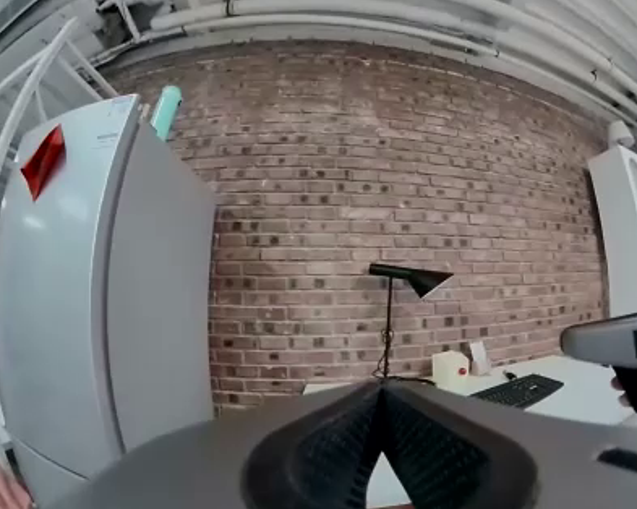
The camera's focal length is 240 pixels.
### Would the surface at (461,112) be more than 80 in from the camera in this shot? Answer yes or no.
No

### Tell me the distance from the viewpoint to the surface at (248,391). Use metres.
Roughly 0.889 m.

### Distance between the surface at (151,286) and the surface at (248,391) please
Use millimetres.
They're about 561 mm apart.

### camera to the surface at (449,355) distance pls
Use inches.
Close to 31.1 in.

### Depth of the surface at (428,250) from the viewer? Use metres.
It's 0.937 m away.

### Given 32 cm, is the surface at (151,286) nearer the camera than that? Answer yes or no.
No

